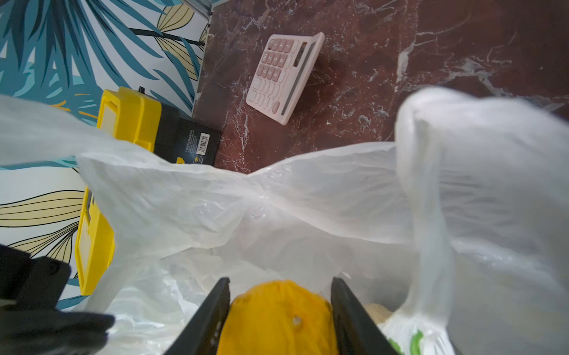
What's the z-distance of the spot at (59, 85) from the camera (m)?
=> 0.399 m.
How much is the distance from the orange pear located at (277, 320) to the spot at (245, 301) (m)?
=> 0.017 m.
For my depth test, please say which of the orange pear located at (277, 320) and the spot at (93, 237) is the farther object.
=> The spot at (93, 237).
What distance is there between the spot at (246, 137) and the spot at (225, 141) (m)?
=> 0.066 m.
